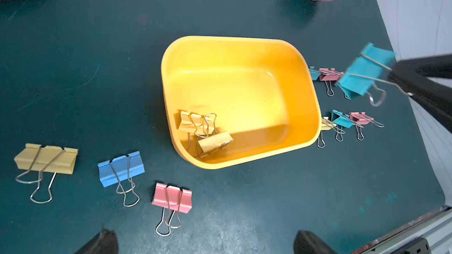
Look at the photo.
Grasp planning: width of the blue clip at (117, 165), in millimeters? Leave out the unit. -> 29
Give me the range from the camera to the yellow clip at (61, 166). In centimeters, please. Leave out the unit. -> 21.1
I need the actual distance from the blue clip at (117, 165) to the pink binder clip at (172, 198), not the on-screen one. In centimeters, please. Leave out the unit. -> 8.0
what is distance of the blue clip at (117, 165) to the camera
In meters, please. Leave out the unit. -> 0.237
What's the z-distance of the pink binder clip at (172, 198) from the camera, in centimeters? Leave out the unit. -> 25.0
